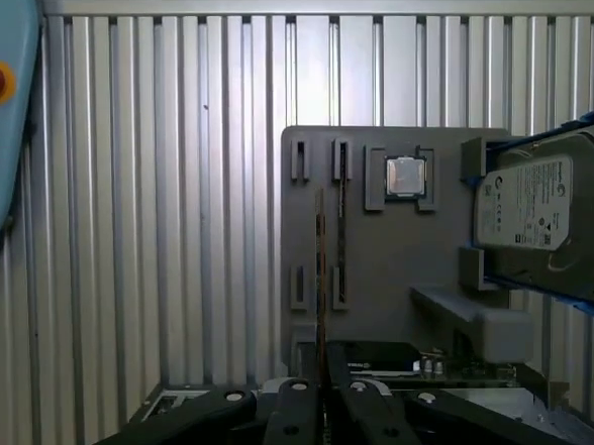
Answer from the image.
### how far away is the grey parts holder at (x=392, y=280) from the camera in this shot
No need to be exact.
Approximately 14 inches.

